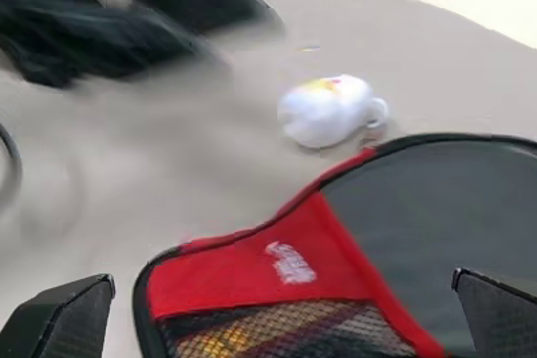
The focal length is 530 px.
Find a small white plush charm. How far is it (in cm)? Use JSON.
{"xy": [330, 110], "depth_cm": 34.5}
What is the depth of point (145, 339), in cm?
25.2
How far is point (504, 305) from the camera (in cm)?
8.8
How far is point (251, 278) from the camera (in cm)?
26.7
